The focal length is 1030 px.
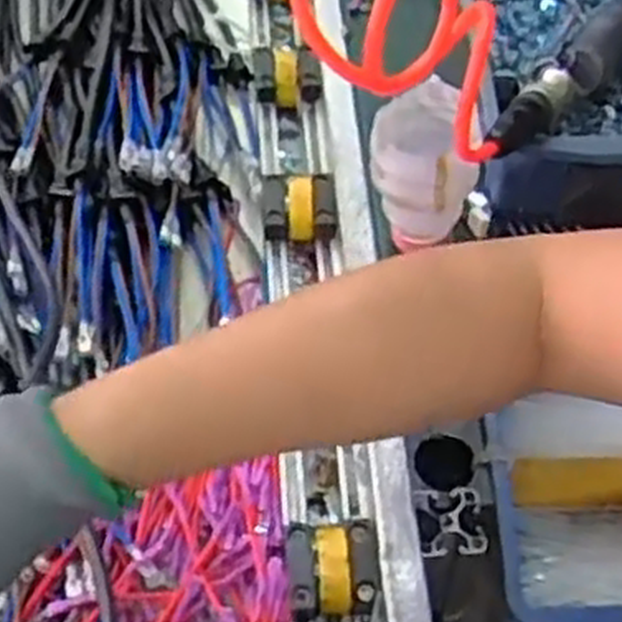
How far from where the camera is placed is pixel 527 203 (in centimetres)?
70.1

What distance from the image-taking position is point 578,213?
27.86 inches

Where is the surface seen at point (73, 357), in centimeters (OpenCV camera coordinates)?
(-16.2, 3.1, 72.0)

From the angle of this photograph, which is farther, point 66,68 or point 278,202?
point 66,68

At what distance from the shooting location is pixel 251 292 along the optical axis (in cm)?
76.9

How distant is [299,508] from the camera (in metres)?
0.64

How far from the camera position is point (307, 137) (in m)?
0.86

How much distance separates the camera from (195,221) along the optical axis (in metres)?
0.79

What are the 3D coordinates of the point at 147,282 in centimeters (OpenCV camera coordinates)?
(-11.7, -2.0, 75.1)

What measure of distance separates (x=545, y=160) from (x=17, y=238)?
371mm

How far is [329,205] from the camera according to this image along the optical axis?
0.77 meters

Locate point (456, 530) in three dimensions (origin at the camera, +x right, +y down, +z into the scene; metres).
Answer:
(0.085, 0.128, 0.597)

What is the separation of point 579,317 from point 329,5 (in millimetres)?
548

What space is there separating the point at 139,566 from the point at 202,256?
9.72 inches

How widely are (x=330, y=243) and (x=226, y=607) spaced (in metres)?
0.28

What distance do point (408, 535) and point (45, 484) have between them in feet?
0.93

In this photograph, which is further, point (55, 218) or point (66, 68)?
point (66, 68)

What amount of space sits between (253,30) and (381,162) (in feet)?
1.24

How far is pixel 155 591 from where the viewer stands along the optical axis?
61.6 cm

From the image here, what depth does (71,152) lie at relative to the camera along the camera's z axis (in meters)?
0.79
